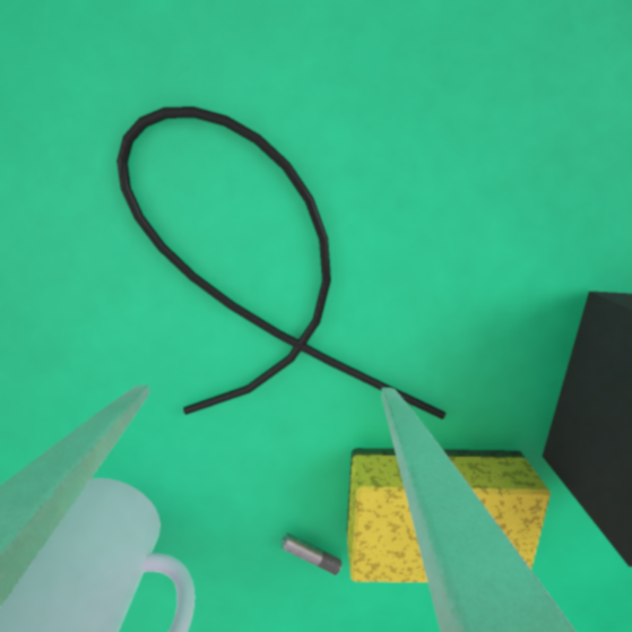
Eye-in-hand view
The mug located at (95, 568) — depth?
0.227 m

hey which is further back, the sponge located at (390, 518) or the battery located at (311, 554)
the battery

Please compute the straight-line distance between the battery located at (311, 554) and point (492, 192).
0.252 m

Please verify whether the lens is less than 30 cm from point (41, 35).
yes

